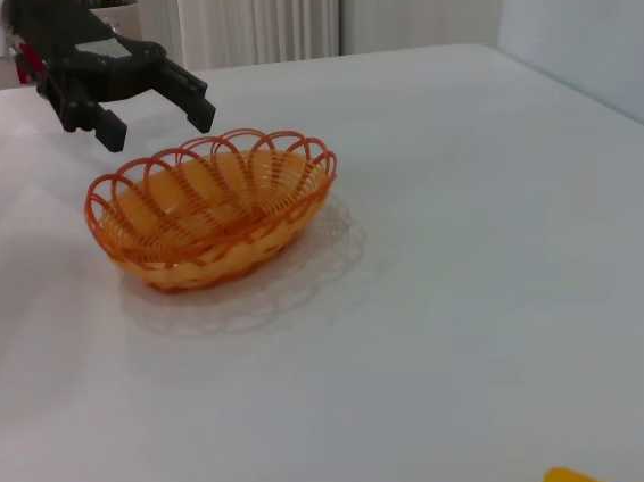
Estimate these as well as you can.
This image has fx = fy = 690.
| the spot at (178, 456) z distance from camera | 30.2 centimetres. |
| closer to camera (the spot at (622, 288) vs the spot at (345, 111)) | The spot at (622, 288). |
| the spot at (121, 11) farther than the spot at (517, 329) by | 181.3 centimetres. |
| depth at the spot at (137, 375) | 34.8 centimetres. |
